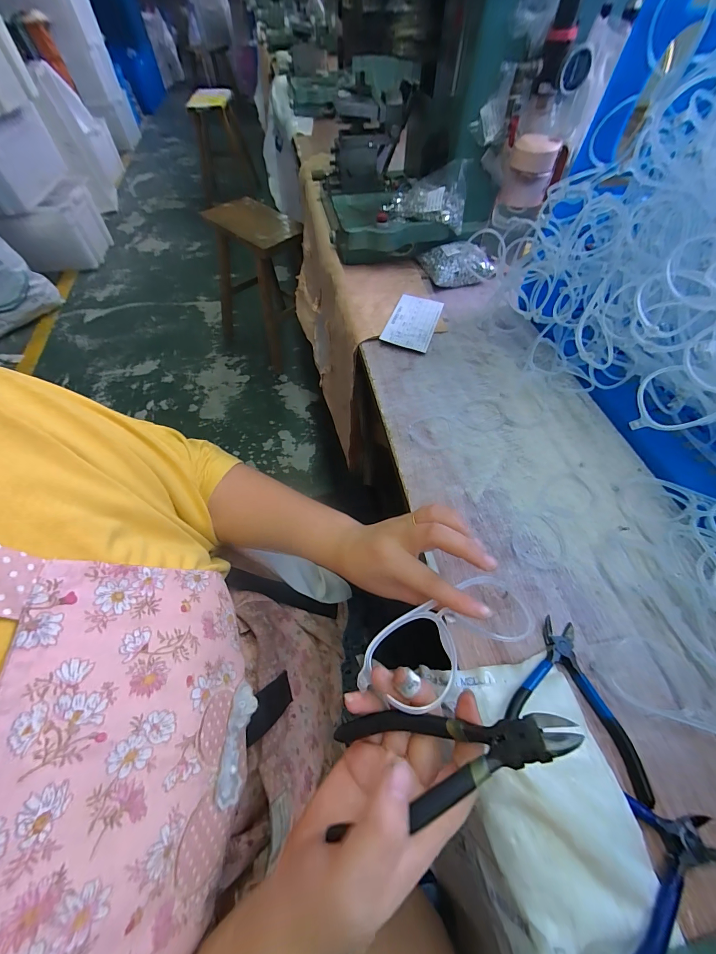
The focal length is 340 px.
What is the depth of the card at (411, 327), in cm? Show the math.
Endpoints: (421, 297), (402, 348)
Actual span ≈ 8.6 cm
Span in pixels = √((421 − 402)² + (348 − 297)²) = 54 px
Depth = focal length × actual span / span in pixels = 340 × 8.6 / 54 = 54.1 cm
